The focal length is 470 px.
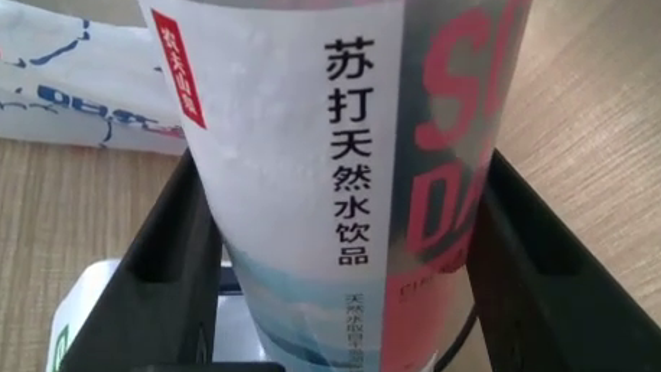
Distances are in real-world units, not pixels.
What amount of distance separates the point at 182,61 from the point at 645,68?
0.38 meters

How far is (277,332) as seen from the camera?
109 mm

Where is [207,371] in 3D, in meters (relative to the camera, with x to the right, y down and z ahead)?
(-0.017, 0.026, 0.065)

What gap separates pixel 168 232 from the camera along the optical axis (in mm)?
94

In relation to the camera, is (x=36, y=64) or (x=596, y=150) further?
(x=596, y=150)

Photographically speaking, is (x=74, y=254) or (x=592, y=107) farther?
(x=592, y=107)

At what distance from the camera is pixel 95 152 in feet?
0.76

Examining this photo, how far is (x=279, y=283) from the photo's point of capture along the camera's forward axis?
0.305 ft

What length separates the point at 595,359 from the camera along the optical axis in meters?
0.07

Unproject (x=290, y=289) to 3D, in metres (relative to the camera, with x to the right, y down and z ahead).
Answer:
(-0.008, 0.020, 0.093)

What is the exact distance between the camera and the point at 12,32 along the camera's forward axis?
180 mm

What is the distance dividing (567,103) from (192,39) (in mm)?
391

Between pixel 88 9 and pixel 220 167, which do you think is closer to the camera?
pixel 220 167

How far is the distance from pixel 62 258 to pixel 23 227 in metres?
0.02

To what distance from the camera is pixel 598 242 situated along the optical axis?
13.97 inches

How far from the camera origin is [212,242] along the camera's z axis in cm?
9.7

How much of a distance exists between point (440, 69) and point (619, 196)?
347 millimetres

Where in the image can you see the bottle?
(336, 120)

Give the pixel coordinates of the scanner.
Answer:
[80, 304]
